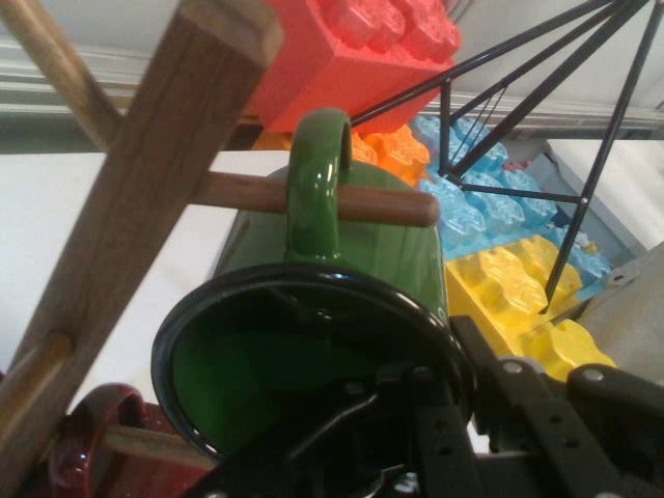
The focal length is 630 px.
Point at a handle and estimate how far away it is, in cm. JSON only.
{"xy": [322, 140], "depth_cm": 15.3}
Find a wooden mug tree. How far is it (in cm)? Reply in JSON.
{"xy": [220, 44], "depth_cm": 13.1}
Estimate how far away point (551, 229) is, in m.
1.20
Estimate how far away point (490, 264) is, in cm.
91.9
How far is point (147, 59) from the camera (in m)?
0.72
